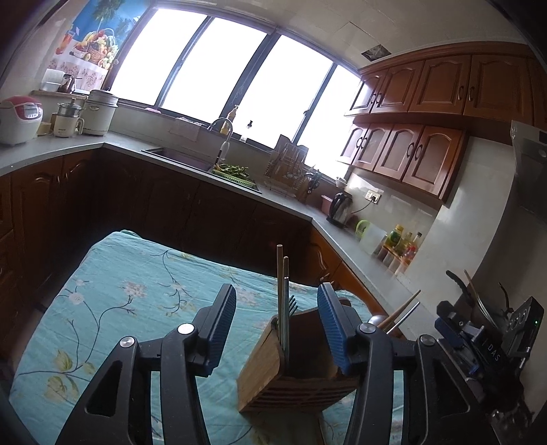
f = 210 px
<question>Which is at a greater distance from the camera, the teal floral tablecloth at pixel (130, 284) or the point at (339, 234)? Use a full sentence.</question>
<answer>Of the teal floral tablecloth at pixel (130, 284) and the point at (339, 234), the one farther from the camera is the point at (339, 234).</answer>
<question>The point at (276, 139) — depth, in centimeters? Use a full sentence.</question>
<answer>Looking through the camera, the point at (276, 139) is about 177.9 cm away.</answer>
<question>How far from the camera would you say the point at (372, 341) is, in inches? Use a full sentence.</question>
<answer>Seen from the camera, the point at (372, 341) lies at a depth of 2.6 in.</answer>
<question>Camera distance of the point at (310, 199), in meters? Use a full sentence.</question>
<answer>Along the camera's viewing axis, the point at (310, 199) is 1.761 m out.</answer>
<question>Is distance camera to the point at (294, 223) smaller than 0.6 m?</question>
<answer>Nope.</answer>
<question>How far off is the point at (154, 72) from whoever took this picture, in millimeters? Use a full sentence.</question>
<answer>Seen from the camera, the point at (154, 72) lies at a depth of 1238 mm.</answer>
